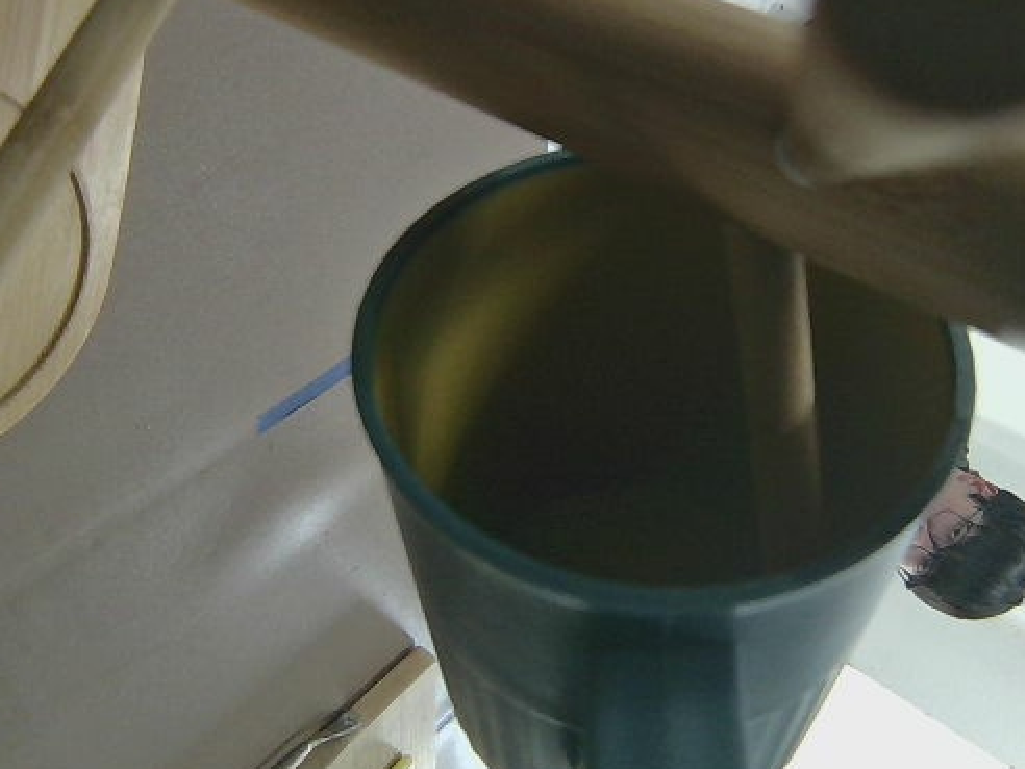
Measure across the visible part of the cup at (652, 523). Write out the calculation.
True span ≈ 6.6 cm
Opposite edges: (354, 378), (863, 626)
Span in the image = √((863 - 354)² + (626 - 378)²) = 566 px
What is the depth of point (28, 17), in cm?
25.5
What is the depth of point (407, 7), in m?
0.132
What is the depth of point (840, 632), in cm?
11.1
